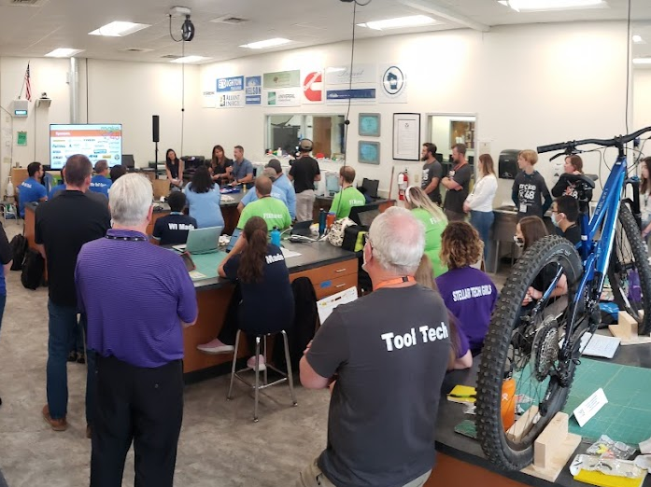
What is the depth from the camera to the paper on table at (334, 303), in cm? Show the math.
Opposite edges: (317, 314), (356, 287)
Actual size parallel to the image plane ≈ 26.0 cm
Apparent size = √((356 − 317)² + (314 − 287)²) = 47 px
Focal length ≈ 830 px
Depth = focal length × actual size ÷ apparent size = 830 × 26.0 ÷ 47 = 459.1 cm
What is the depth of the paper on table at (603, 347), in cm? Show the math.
Opposite edges: (582, 343), (618, 348)
Actual size parallel to the image plane ≈ 16.4 cm
Apparent size = √((618 − 582)² + (348 − 343)²) = 36 px
Depth = focal length × actual size ÷ apparent size = 830 × 16.4 ÷ 36 = 378.1 cm
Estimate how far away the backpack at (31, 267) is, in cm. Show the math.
Opposite edges: (34, 249), (30, 289)
Actual size parallel to the image plane ≈ 31.7 cm
Apparent size = √((34 − 30)² + (289 − 249)²) = 40 px
Depth = focal length × actual size ÷ apparent size = 830 × 31.7 ÷ 40 = 657.8 cm
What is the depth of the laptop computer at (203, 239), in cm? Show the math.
Opposite edges: (186, 240), (219, 240)
Actual size parallel to the image plane ≈ 24.6 cm
Apparent size = 219 − 186 = 33 px
Depth = focal length × actual size ÷ apparent size = 830 × 24.6 ÷ 33 = 618.7 cm
